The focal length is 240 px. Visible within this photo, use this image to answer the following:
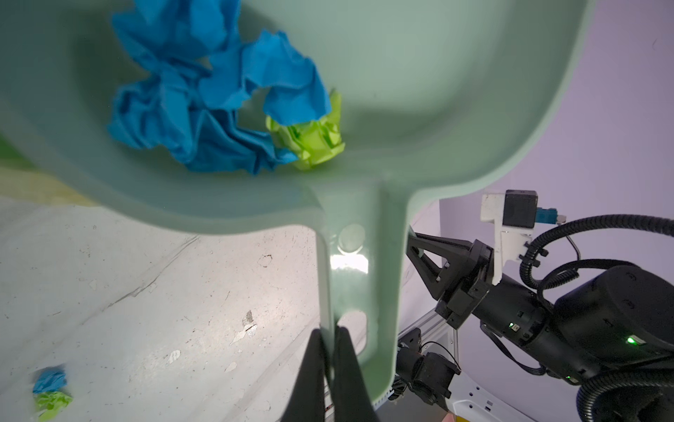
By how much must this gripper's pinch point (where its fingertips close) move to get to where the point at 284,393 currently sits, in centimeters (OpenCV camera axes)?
(-8.1, 25.3, 32.3)

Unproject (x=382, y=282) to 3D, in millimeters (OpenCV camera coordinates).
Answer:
(18, 25, 85)

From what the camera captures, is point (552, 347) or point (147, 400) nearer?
point (552, 347)

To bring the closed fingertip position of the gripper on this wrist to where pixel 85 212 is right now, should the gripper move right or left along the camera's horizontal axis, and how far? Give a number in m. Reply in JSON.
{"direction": "left", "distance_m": 0.272}

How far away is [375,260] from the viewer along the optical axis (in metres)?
0.08

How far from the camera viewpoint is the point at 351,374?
70mm

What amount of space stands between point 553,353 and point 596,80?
0.57 metres

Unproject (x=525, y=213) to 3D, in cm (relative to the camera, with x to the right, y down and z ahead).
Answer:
(19.0, 0.5, 23.1)

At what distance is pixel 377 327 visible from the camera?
0.09 m

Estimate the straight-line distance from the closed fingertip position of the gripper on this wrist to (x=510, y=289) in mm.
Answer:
253

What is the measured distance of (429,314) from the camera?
693 mm

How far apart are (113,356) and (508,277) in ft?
1.53

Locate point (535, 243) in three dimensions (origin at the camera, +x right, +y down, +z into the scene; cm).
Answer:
(20.7, 3.3, 24.0)

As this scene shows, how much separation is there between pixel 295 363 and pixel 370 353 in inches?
15.76

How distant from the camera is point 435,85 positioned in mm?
77

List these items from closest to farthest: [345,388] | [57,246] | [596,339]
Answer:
[345,388] < [596,339] < [57,246]

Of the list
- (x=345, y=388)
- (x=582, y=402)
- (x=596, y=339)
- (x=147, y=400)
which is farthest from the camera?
(x=147, y=400)

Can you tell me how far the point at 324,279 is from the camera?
75 millimetres

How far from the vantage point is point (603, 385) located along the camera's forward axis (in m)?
0.21

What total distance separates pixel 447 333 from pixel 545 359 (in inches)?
23.33

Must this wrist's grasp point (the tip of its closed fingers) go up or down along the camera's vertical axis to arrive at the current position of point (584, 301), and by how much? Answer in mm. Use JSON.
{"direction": "down", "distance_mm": 23}

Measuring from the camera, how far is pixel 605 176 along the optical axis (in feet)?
1.64

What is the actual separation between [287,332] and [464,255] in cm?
31.3

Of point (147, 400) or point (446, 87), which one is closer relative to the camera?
point (446, 87)

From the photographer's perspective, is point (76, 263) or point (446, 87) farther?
point (76, 263)

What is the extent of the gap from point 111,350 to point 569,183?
2.875ft

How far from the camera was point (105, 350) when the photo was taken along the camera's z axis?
0.28 metres
